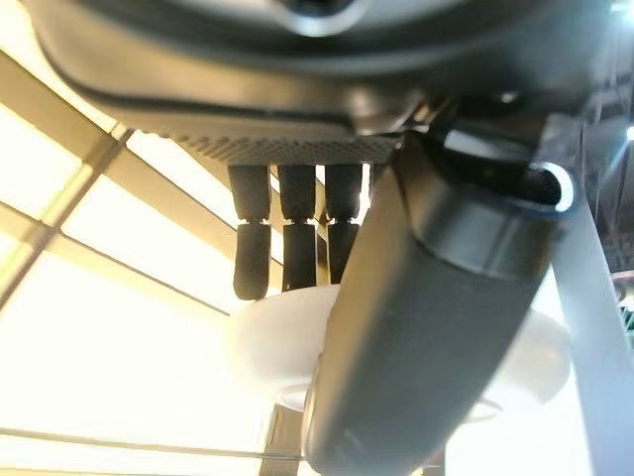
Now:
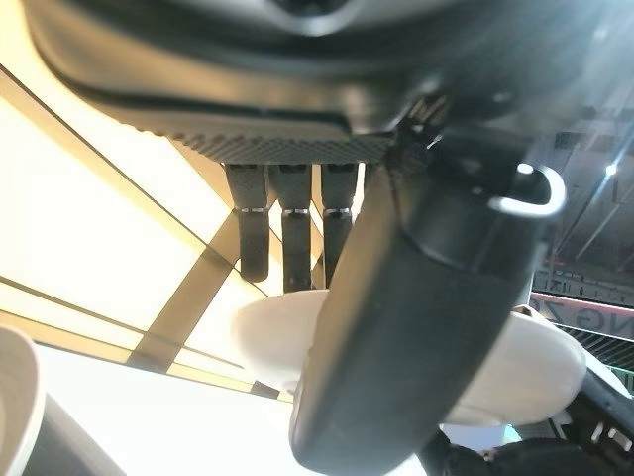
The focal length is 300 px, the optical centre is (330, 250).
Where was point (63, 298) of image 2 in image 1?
[187, 440]
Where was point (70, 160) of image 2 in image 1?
[172, 312]
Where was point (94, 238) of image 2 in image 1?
[201, 373]
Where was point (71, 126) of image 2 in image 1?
[169, 284]
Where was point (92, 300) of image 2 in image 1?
[210, 434]
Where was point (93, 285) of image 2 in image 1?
[208, 418]
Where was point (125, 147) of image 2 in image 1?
[209, 284]
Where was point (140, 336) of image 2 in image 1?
[259, 458]
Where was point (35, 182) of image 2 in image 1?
[150, 342]
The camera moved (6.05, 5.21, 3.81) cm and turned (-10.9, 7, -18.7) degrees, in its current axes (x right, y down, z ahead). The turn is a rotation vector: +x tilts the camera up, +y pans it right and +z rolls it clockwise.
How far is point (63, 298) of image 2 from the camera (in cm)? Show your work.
Same point in image 1: (187, 440)
Lens distortion: small
With the camera's turn undone = (187, 440) rotated by (10.9, -7, 18.7) degrees = (108, 321)
Shift in x = 108 − 63 = 45 px
Pixels from centre = 108 − 330 = -222 px
Depth = (focal length × move right − pixels from centre × move ahead) / shift = (300 × 6.05 − (-222) × 3.81) / 45 = (1815 − (-845.82)) / 45 = 2660.82 / 45 = 59.1 cm
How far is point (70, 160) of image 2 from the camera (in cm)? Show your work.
Same point in image 1: (172, 312)
Lens distortion: small
With the camera's turn undone = (172, 312) rotated by (10.9, -7, 18.7) degrees = (120, 194)
Shift in x = 120 − 70 = 50 px
Pixels from centre = 120 − 330 = -210 px
Depth = (focal length × move right − pixels from centre × move ahead) / shift = (300 × 6.05 − (-210) × 3.81) / 50 = (1815 − (-800.1)) / 50 = 2615.1 / 50 = 52.3 cm
